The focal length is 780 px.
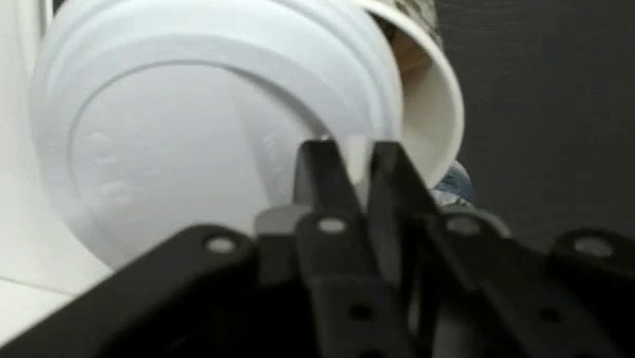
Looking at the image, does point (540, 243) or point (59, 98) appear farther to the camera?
point (540, 243)

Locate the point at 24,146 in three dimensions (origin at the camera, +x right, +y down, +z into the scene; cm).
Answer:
(-16.8, -1.8, 43.2)

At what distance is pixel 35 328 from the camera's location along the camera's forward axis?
9.9 centimetres

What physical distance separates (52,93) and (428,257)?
87 mm

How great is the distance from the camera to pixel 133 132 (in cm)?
16.4

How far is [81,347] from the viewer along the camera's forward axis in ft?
0.314

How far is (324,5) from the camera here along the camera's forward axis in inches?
6.33

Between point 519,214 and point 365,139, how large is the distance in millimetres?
251

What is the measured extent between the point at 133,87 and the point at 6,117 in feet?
0.968

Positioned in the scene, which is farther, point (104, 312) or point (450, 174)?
point (450, 174)

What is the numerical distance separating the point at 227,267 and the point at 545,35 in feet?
0.836

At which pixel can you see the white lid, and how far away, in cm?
(202, 112), 16.1 cm

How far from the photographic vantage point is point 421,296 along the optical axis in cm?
13.6

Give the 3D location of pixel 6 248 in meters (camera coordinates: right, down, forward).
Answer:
(-0.204, 0.046, 0.496)

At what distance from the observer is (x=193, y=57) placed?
0.509ft

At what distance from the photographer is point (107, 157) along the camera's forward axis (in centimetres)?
16.7

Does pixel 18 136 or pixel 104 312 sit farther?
pixel 18 136

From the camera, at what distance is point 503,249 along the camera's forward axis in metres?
0.128
